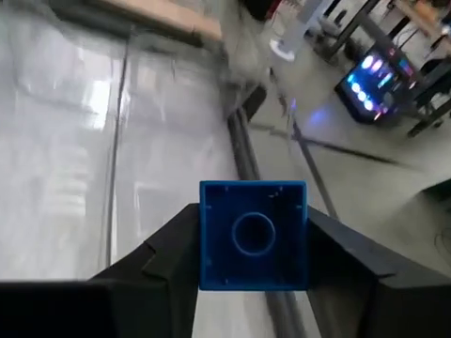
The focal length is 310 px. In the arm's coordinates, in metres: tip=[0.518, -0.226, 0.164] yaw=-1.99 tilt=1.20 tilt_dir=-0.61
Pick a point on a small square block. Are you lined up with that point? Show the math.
Small square block: at (253, 234)
Where the gripper would land, going straight down: (241, 221)
Gap right in the picture ≈ -0.003 m
Gap up in the picture ≈ -0.012 m
Picture right, in the arm's axes = (cos(yaw), sin(yaw)) = (cos(-1.99), sin(-1.99)) = (-0.407, -0.913)
Picture up, in the arm's axes = (-sin(yaw), cos(yaw)) = (0.913, -0.407)
Move = gap right · picture right + gap up · picture up = -0.003 · (-0.407, -0.913) + (-0.012) · (0.913, -0.407) = (-0.010, 0.008) m
New position = tip + move = (0.518, -0.226) + (-0.010, 0.008) = (0.508, -0.218) m
Length of the move = √((-0.010)² + 0.008²) = 0.013 m
Lined up (within 0.02 m)? 0.013 < 0.02, so yes
